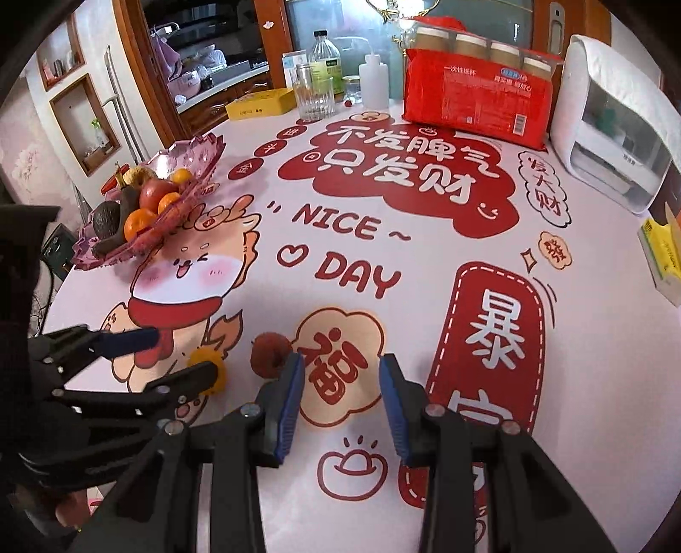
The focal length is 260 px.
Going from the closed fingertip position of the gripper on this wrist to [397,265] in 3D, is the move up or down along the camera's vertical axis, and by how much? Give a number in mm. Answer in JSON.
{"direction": "up", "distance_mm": 61}

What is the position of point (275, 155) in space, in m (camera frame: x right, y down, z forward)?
(-0.107, -0.223, 0.368)

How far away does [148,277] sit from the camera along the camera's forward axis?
0.256m

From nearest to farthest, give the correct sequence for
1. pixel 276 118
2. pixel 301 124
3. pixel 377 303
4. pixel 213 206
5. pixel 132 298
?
pixel 377 303 → pixel 132 298 → pixel 213 206 → pixel 301 124 → pixel 276 118

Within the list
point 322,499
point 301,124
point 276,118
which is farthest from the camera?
point 276,118

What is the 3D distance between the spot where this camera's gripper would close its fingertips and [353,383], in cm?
5.4

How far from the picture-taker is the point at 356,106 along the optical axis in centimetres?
47.6

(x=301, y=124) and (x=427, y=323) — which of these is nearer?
(x=427, y=323)

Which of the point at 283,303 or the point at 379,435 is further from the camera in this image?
the point at 283,303

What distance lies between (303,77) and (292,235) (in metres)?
0.527

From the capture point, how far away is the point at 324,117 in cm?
44.1

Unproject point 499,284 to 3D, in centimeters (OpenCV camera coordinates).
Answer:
(14.2, -0.7, 20.4)

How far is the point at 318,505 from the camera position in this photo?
129mm

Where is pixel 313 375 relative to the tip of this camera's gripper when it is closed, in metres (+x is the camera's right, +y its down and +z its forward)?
(-0.021, 0.023, 0.052)

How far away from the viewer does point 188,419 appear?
0.544 feet

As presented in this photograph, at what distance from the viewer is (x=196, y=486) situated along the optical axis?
5.4 centimetres

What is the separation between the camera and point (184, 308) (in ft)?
0.736

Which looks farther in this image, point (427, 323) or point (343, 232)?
point (343, 232)

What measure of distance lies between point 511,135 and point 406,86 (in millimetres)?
214

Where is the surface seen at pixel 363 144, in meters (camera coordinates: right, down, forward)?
(0.034, -0.232, 0.358)

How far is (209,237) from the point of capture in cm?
27.5

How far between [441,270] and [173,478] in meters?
0.229

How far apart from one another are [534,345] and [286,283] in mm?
223

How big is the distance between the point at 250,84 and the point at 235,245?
171.9cm

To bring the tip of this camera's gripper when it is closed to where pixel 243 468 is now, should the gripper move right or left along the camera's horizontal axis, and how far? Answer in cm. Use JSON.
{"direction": "left", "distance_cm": 2.7}

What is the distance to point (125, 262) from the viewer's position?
0.917ft

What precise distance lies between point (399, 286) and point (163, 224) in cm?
24.2
